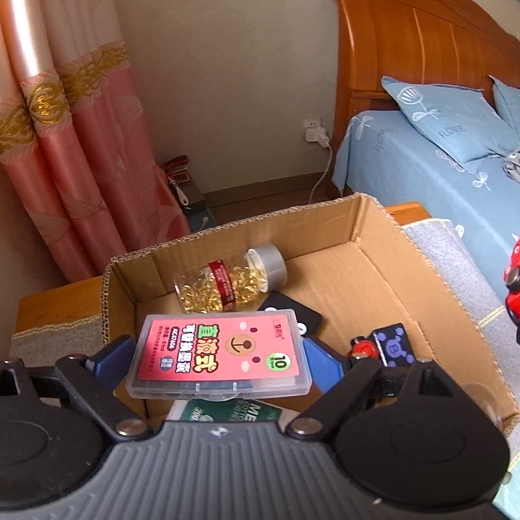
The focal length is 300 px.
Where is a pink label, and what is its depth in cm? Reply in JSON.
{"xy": [223, 344], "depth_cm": 14.7}
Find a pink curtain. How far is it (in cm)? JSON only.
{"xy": [63, 160], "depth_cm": 31.8}
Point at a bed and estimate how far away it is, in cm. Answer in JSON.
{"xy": [463, 192], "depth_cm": 54.1}
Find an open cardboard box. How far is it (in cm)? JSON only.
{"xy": [343, 224], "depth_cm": 28.0}
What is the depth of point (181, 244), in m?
0.244
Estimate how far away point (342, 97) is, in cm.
86.9
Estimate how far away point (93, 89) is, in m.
0.370
